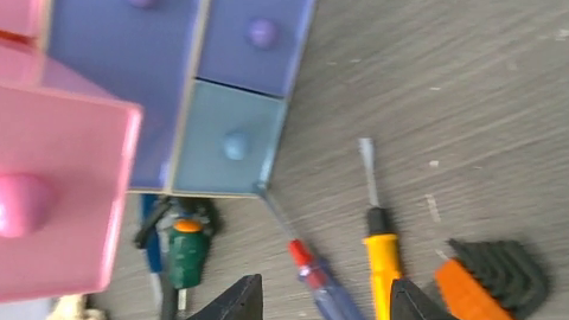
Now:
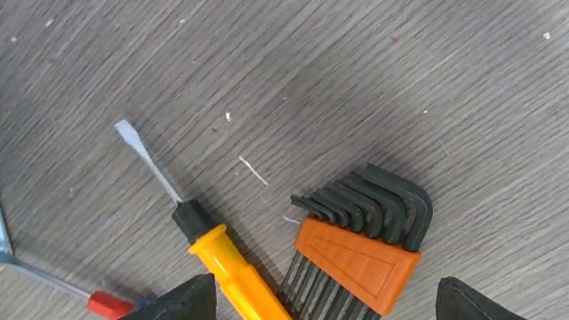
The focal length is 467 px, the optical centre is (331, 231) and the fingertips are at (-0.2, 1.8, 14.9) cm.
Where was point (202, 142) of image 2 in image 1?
[408, 173]
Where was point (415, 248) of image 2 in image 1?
out of view
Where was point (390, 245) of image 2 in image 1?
[502, 308]
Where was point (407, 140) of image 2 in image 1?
[553, 236]
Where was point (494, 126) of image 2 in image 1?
out of view
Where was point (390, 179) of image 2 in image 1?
[525, 260]
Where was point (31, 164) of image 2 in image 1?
[302, 141]
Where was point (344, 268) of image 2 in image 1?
[460, 307]
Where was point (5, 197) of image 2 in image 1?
[279, 155]
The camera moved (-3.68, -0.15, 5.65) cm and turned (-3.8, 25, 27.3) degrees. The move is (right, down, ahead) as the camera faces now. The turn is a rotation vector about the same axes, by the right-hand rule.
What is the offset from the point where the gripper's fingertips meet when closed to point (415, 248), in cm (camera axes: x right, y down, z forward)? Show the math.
Same point in image 1: out of view, so can't triangulate
Depth ≈ 18.6 cm
Right of the camera = (x - centre x) * depth / focal length = (415 - 331) * 18.6 / 467 = 3.3 cm
Down from the camera = (y - centre y) * depth / focal length = (248 - 231) * 18.6 / 467 = 0.7 cm
From the fingertips = (right, down, depth) - fingertips = (3.3, 0.7, 18.6) - (-0.2, 1.8, 14.9) = (3.5, -1.1, 3.7) cm
Would the fingertips close on that exact spot? no
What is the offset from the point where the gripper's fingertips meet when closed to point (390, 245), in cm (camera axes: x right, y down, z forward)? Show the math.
Same point in image 1: (502, 308)
Lens distortion: small
Without the rotation = (502, 308) rotated by (3.8, -25, -27.3) degrees = (306, 239)
Disparity in x = 306 - 390 = -84 px
Pixels from centre = 306 - 331 = -25 px
Depth = (focal length * move right - pixels from centre * move ahead) / disparity = (467 * (-3.68) - (-25) * 5.65) / (-84) = (-1718.56 - (-141.25)) / (-84) = -1577.31 / (-84) = 18.8 cm
Right of the camera = (x - centre x) * depth / focal length = (390 - 331) * 18.8 / 467 = 2.4 cm
Down from the camera = (y - centre y) * depth / focal length = (245 - 231) * 18.8 / 467 = 0.6 cm
From the fingertips = (right, down, depth) - fingertips = (2.4, 0.6, 18.8) - (-0.2, 1.8, 14.9) = (2.6, -1.2, 3.9) cm
Would the fingertips close on that exact spot? no
